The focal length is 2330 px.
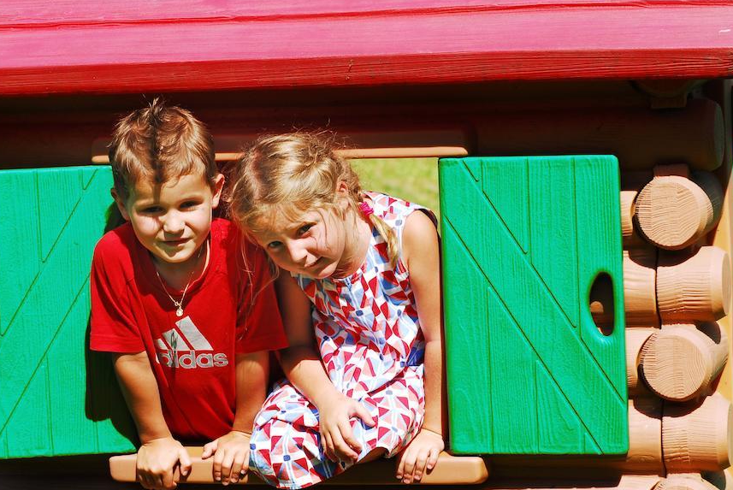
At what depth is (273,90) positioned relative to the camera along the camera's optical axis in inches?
276

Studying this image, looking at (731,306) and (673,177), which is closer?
(673,177)

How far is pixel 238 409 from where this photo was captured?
727 cm

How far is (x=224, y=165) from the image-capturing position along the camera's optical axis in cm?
730

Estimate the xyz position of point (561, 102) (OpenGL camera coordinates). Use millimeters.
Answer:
(604, 442, -7207)

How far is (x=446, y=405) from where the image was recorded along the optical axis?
7274 mm

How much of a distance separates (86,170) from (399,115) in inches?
39.1

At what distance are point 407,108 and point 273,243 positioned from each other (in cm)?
86

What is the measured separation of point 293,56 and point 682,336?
1407 millimetres

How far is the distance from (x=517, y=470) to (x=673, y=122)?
122 centimetres

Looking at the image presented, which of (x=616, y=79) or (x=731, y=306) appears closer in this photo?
(x=616, y=79)

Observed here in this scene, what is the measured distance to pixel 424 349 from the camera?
7.43 meters

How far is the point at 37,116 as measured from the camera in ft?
25.0

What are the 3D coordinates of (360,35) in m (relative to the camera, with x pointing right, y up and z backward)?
(-0.02, 0.62, -6.94)

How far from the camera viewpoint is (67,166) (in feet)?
24.8

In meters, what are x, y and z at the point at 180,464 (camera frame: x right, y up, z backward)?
(-0.57, -0.67, -7.10)

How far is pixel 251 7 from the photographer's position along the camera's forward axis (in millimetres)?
7365

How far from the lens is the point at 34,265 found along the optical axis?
7.23 metres

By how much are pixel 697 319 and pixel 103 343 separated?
70.4 inches

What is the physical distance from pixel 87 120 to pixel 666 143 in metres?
1.90
